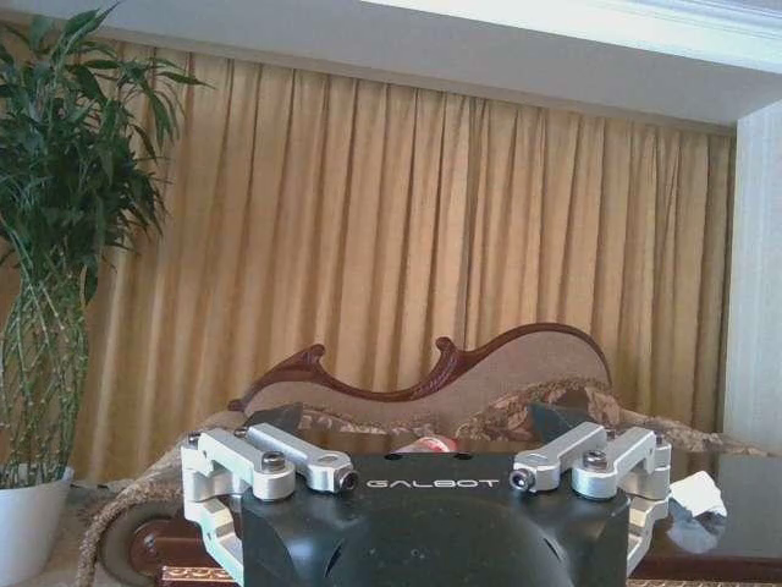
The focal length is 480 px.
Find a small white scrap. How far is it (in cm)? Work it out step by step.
Pixel: (697, 492)
Edges: (683, 506), (719, 490)
Apparent size = √((719 − 683)² + (506 − 490)²) = 39 px
True size ≈ 4.9 cm
Depth = focal length × true size ÷ apparent size = 480 × 4.9 ÷ 39 = 60.3 cm
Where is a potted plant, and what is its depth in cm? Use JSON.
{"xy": [80, 186], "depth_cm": 175.8}
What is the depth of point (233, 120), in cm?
256.1
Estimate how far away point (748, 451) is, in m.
1.449
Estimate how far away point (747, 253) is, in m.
2.409
